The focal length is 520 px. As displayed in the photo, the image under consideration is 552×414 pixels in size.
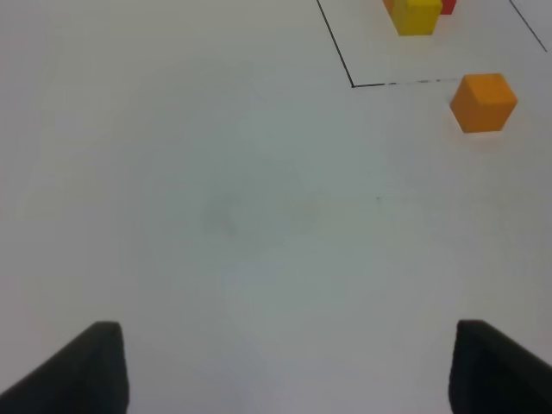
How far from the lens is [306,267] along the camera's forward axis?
40.3 cm

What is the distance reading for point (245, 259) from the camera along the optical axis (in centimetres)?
40.3

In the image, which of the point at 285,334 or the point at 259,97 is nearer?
the point at 285,334

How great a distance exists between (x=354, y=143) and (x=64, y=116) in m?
0.267

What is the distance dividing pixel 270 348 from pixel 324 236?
0.346 ft

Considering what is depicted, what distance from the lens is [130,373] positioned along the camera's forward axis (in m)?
0.342

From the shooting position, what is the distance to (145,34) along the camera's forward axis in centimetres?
56.2

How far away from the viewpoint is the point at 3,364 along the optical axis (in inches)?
13.34

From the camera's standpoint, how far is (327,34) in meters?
0.591

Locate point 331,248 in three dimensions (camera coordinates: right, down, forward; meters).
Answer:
(0.041, 0.031, 0.416)

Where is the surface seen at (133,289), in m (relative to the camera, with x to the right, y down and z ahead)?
(-0.106, 0.057, 0.379)

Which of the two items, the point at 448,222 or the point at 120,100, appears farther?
the point at 120,100

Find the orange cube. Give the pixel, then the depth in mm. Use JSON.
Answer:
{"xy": [484, 102], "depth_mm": 483}

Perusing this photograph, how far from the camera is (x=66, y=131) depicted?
0.468 metres

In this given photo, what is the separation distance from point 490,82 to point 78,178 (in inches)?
15.09

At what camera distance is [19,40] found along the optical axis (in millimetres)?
539

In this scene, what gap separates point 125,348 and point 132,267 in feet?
0.207

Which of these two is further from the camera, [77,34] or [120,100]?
[77,34]
